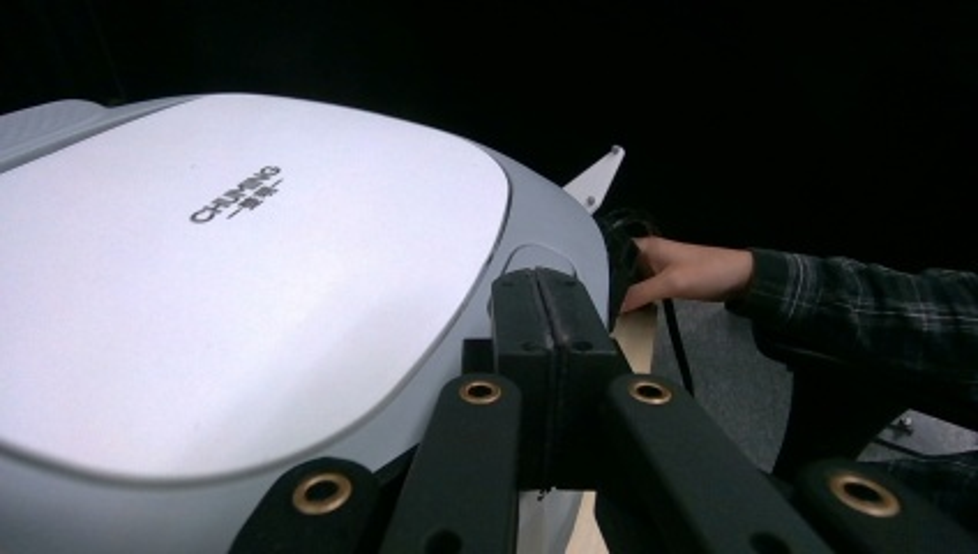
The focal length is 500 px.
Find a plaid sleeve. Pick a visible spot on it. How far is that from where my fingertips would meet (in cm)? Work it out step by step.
Where the fingertips would meet: at (531, 310), depth: about 11.4 cm
Plaid sleeve: at (870, 312), depth: about 40.6 cm
Forward = object depth - fingertip depth = 40.6 - 11.4 = 29.2 cm
Right of the fingertips: about 30.3 cm
Down from the fingertips: about 2.1 cm
Straight-line distance = sqrt(forward^2 + right^2 + down^2) = sqrt(29.2^2 + 30.3^2 + 2.1^2) = 42.1 cm
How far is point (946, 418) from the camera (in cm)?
41.9
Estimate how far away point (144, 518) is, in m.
0.068
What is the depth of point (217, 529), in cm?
6.8
